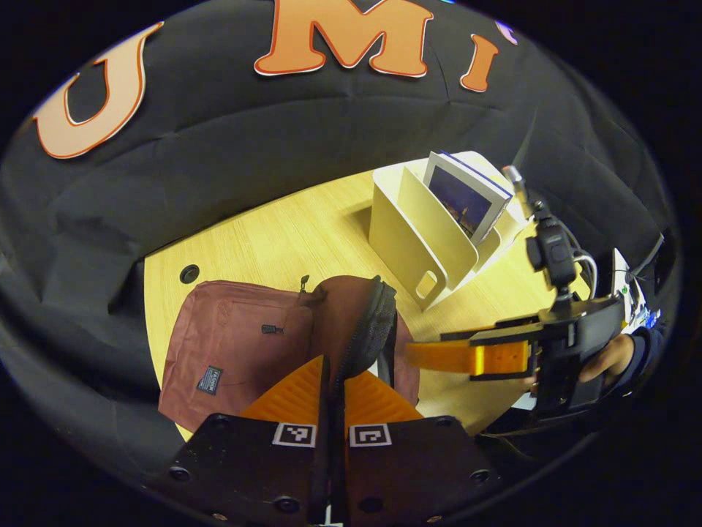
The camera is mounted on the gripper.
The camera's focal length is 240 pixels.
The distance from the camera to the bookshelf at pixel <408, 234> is 36.5 centimetres.
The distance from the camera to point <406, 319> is 42.6 centimetres.
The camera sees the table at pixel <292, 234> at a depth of 53.4 centimetres.
